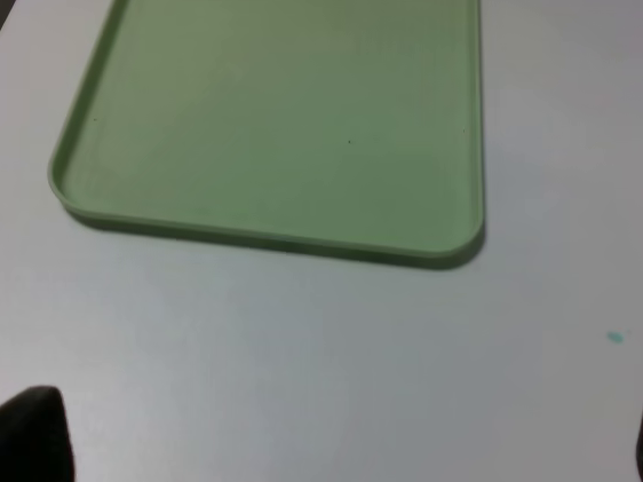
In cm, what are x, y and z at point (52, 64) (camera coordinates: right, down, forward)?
(-17.0, -11.1, 44.6)

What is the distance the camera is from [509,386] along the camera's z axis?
0.36 meters

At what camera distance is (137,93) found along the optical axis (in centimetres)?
43.4

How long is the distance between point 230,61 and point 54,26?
11.9 cm

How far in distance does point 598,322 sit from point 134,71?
1.028 feet

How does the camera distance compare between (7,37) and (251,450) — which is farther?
(7,37)

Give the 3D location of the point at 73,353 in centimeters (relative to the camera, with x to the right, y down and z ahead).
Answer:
(-12.4, 5.6, 34.9)

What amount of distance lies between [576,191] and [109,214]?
27.3cm

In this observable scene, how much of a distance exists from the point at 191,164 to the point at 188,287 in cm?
7.9

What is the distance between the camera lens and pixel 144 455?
1.070 ft

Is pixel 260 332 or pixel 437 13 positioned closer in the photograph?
pixel 260 332

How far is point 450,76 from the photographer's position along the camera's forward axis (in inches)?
18.09

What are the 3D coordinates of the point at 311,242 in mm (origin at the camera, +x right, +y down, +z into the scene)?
(-5, 1, 383)

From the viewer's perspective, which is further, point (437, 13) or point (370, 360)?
point (437, 13)

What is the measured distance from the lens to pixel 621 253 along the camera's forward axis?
402 millimetres

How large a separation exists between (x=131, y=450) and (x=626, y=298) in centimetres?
27.3

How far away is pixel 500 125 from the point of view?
445 millimetres

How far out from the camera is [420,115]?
0.44 m

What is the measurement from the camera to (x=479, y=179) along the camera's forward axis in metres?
0.41

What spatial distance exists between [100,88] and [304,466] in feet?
0.85

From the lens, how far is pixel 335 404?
345mm
